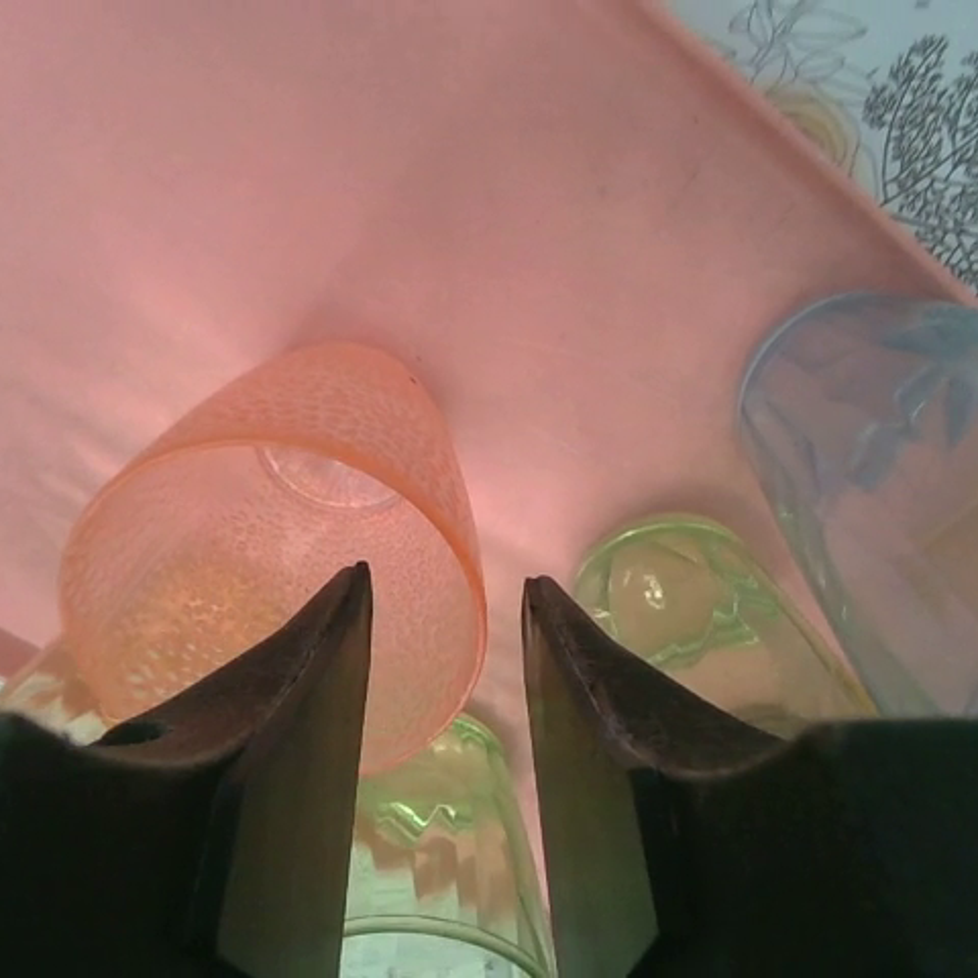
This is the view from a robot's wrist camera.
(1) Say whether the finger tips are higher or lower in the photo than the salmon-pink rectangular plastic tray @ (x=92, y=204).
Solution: lower
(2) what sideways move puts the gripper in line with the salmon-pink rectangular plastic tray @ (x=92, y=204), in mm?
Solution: left 93 millimetres
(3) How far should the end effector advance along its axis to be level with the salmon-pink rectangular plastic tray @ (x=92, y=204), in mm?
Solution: 106 millimetres
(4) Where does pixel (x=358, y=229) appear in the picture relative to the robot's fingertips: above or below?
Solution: above
